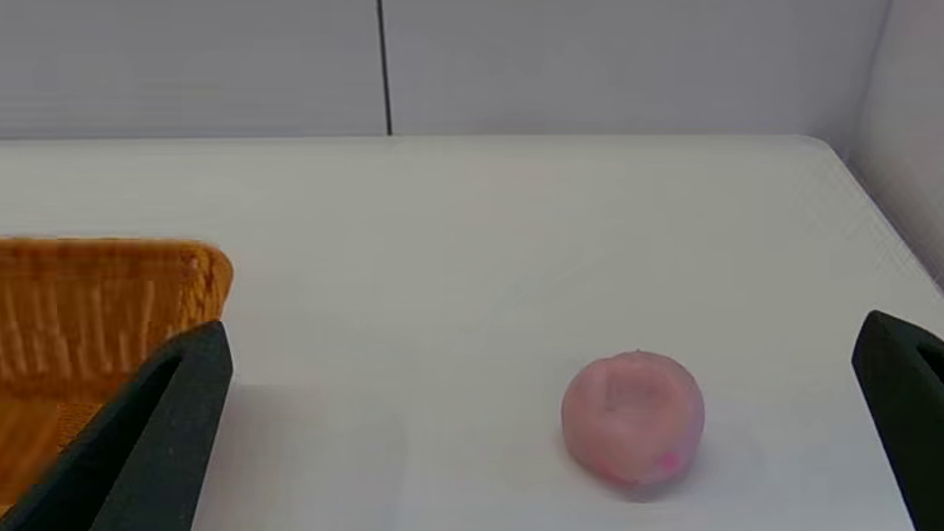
**Edge to edge, how wide is the pale pink rounded peach located at <630, 408>?**
0.06 m

**How far is the pale pink rounded peach located at <630, 408> from where the picture was taken?**
0.34 m

